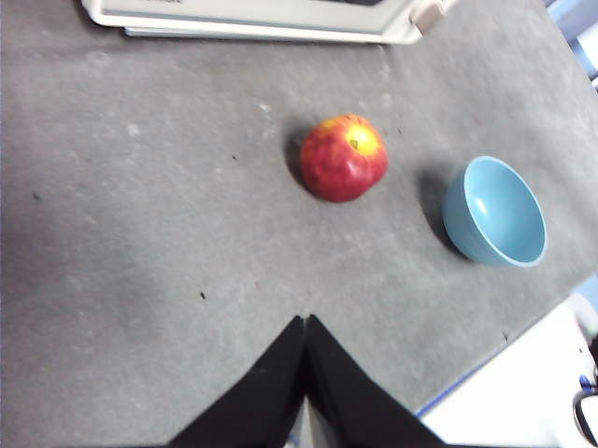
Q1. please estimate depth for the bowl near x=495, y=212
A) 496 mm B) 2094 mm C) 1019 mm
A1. A) 496 mm

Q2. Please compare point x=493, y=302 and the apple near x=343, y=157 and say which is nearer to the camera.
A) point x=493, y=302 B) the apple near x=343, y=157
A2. B) the apple near x=343, y=157

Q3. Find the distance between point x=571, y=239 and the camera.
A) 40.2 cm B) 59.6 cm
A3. B) 59.6 cm

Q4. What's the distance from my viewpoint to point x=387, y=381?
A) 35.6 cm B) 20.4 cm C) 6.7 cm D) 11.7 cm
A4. A) 35.6 cm

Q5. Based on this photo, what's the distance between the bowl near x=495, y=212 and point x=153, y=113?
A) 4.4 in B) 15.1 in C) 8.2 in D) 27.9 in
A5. B) 15.1 in

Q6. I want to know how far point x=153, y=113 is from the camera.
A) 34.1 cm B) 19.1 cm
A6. A) 34.1 cm

